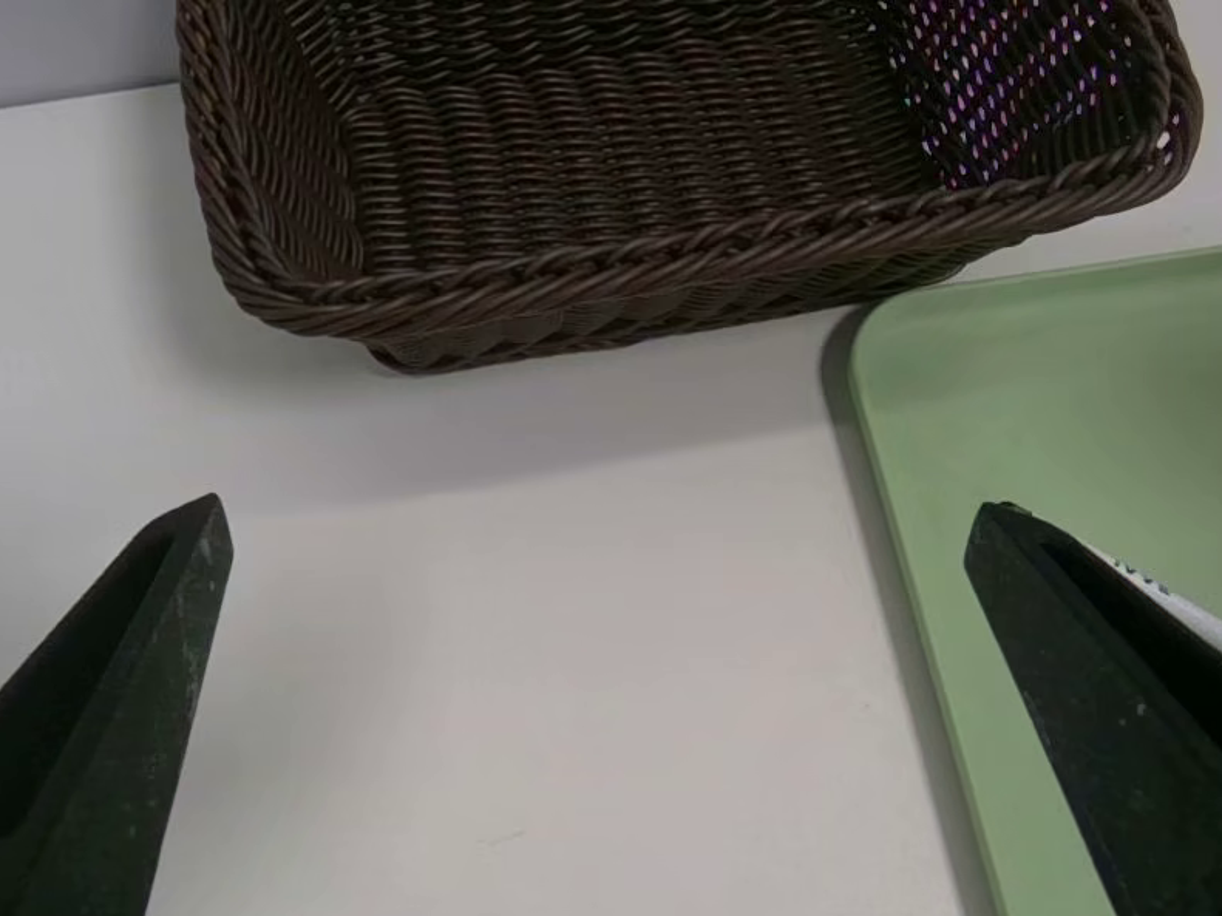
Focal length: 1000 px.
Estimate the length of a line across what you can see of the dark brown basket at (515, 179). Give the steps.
True span ≈ 28.6 cm
Edges: (198, 186), (1173, 186)
Span in pixels = 1173 - 198 = 975 px
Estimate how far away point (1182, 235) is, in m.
0.40
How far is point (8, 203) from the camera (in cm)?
42.1
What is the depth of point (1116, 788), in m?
0.09
